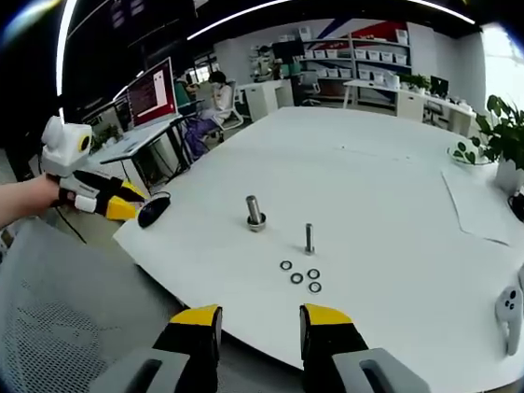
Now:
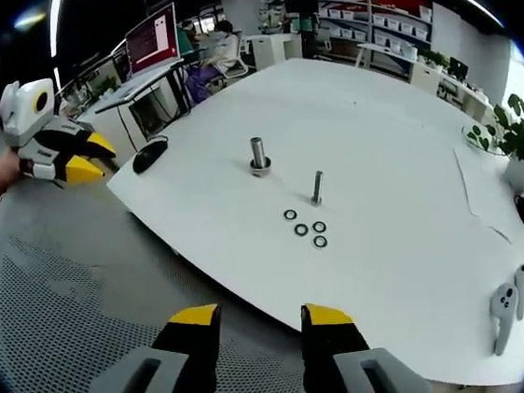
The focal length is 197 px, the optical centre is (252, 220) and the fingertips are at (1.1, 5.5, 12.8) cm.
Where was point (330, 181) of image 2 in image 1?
[322, 230]
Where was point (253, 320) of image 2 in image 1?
[253, 362]
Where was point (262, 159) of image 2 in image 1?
[257, 215]
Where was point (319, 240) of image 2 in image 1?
[314, 286]
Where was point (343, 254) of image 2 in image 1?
[337, 296]
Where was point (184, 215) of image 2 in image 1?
[188, 268]
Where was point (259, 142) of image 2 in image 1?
[254, 200]
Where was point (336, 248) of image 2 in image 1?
[330, 291]
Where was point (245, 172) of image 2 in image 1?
[243, 227]
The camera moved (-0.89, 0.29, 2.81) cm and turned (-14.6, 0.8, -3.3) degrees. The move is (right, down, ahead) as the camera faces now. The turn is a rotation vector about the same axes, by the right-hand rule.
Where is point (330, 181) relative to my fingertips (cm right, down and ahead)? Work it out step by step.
Same point in image 1: (322, 230)
Lens distortion: too large to triangulate
Estimated depth ≈ 30.5 cm
Right of the camera ≈ 12.9 cm
Down from the camera ≈ -6.4 cm
From the fingertips = (right, down, depth) − fingertips = (12.9, -6.4, 30.5) − (1.1, 5.5, 12.8) = (11.8, -11.9, 17.7) cm
Is that point where the fingertips would close? no
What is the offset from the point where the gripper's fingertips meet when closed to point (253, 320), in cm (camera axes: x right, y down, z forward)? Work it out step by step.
Same point in image 1: (253, 362)
Lens distortion: too large to triangulate
Estimated depth ≈ 21.4 cm
Right of the camera ≈ 0.1 cm
Down from the camera ≈ 12.0 cm
From the fingertips = (right, down, depth) − fingertips = (0.1, 12.0, 21.4) − (1.1, 5.5, 12.8) = (-1.0, 6.5, 8.6) cm
Is that point where the fingertips would close? no
